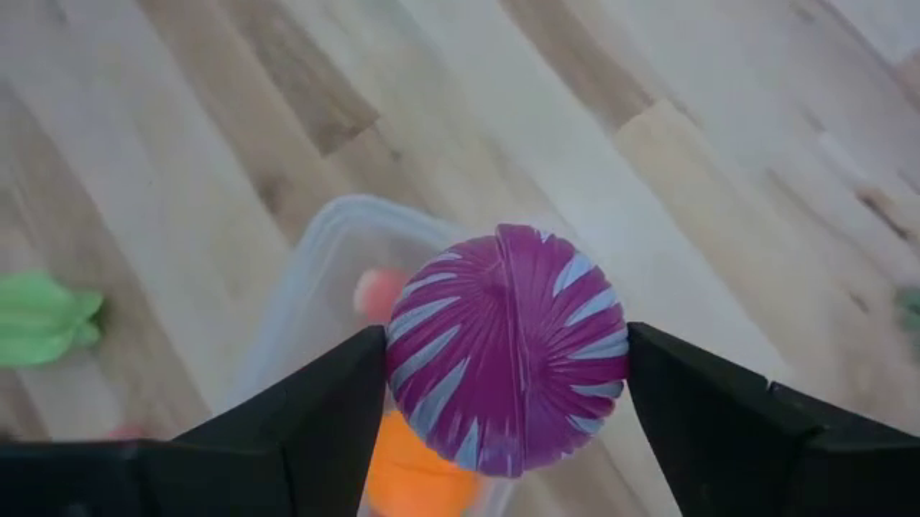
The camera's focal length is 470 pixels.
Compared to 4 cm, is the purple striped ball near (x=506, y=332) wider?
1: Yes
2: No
1
